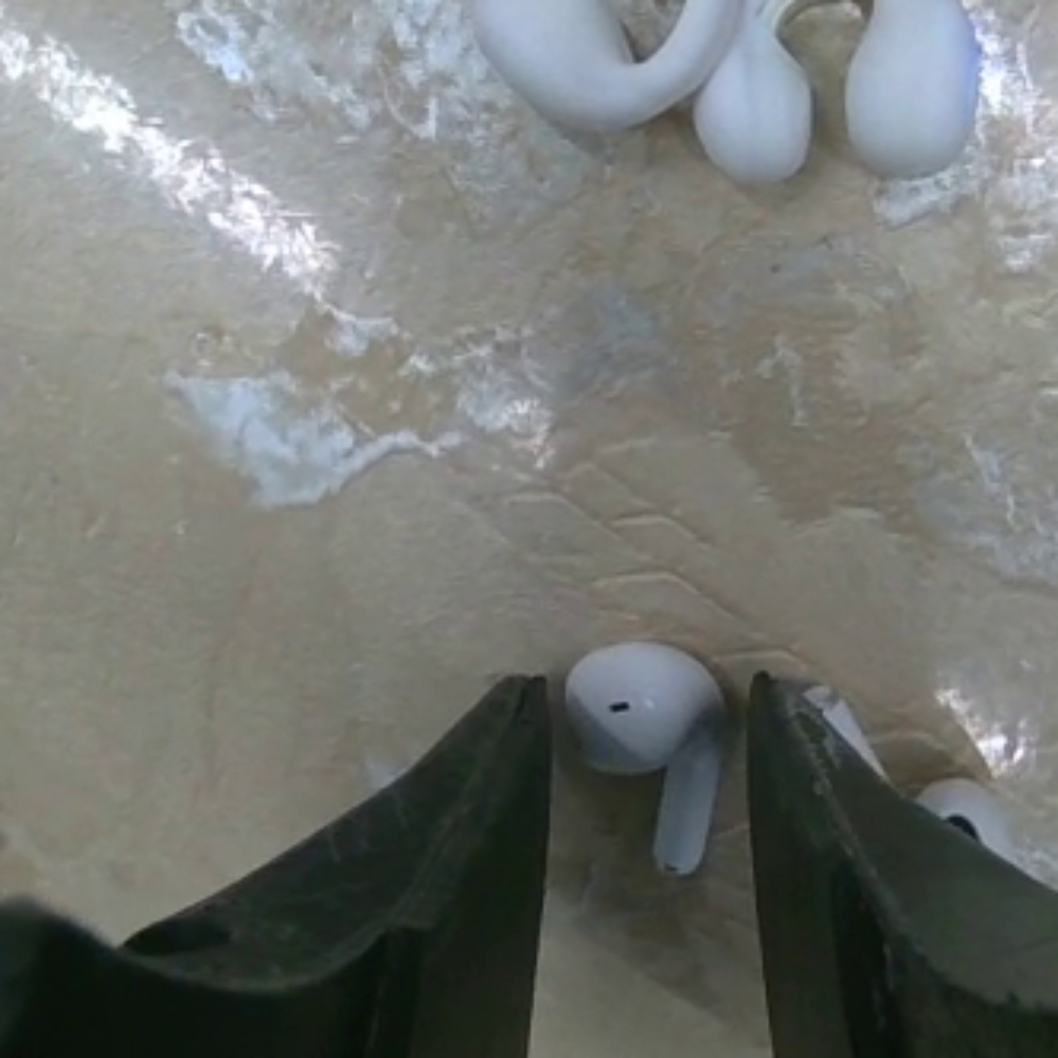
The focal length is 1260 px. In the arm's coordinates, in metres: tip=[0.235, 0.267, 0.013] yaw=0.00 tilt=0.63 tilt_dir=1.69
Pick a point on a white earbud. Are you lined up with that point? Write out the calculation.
White earbud: pixel (643, 700)
Where the gripper would land, going straight down: (645, 702)
Offset right in the picture ≈ 0.000 m
Offset up in the picture ≈ 0.000 m
Picture right, in the arm's axes = (cos(yaw), sin(yaw)) = (cos(0.00), sin(0.00)) = (1.000, 0.000)
Picture up, in the arm's axes = (-sin(yaw), cos(yaw)) = (0.000, 1.000)
Move = offset right · picture right + offset up · picture up = 0.000 · (1.000, 0.000) + 0.000 · (0.000, 1.000) = (0.000, 0.000) m
Target = tip + move = (0.235, 0.267) + (0.000, 0.000) = (0.235, 0.267) m
Distance to move = √(0.000² + 0.000²) = 0.000 m
Lined up (within 0.02 m)? 0.000 < 0.02, so yes
